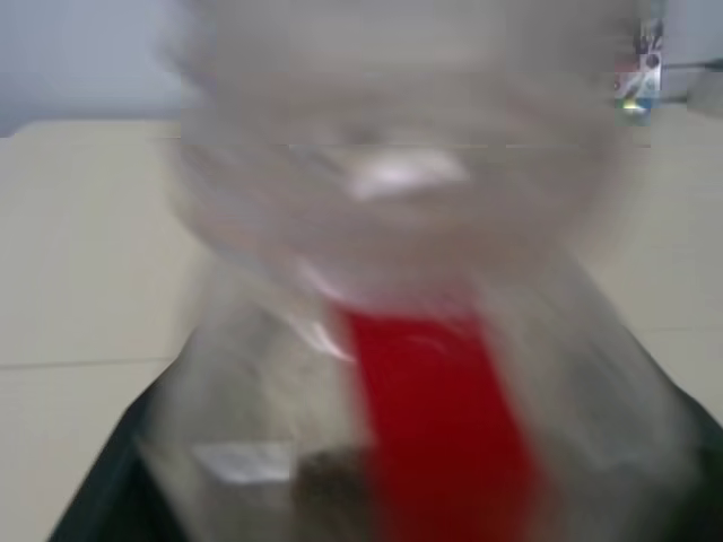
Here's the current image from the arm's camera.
sensor-to-point (642, 60) distance (m): 0.481
range to point (645, 73) (m): 0.486
distance between point (645, 73) and point (642, 60) (m): 0.015
